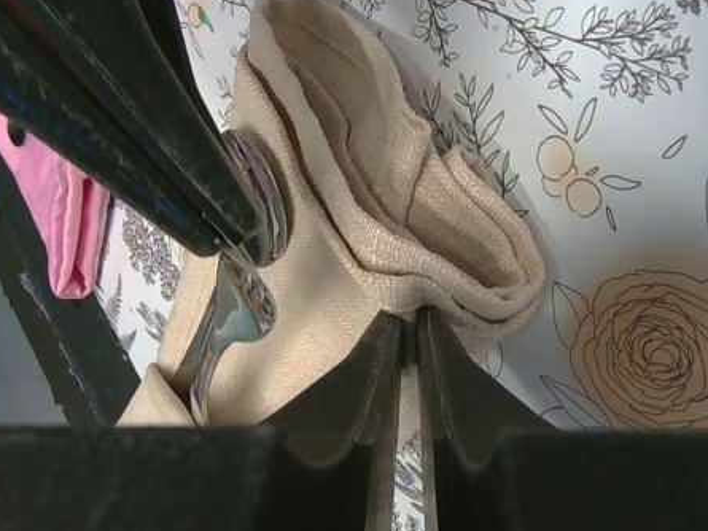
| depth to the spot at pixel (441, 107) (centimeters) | 15 |
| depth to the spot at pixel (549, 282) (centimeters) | 14 |
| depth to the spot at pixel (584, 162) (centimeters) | 13 |
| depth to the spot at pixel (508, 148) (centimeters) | 14 |
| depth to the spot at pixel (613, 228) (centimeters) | 13 |
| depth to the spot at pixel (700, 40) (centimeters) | 10 |
